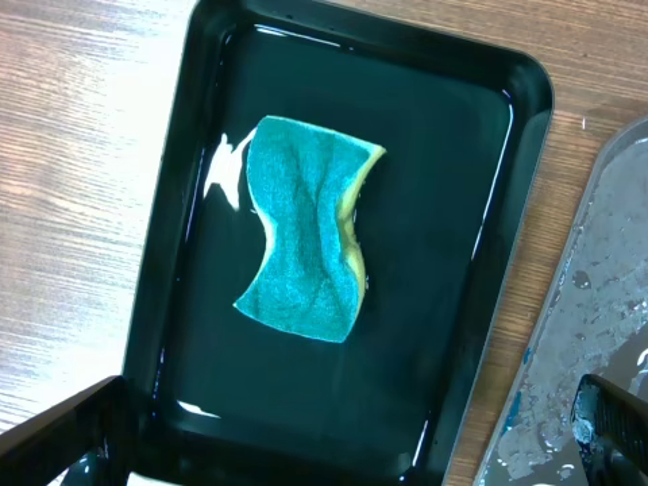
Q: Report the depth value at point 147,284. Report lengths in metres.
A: About 0.250 m.
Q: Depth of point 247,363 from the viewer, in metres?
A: About 0.279 m.
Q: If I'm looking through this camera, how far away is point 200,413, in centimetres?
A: About 28.4 cm.
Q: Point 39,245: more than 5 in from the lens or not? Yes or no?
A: Yes.
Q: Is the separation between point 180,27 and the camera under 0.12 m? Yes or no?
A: No.
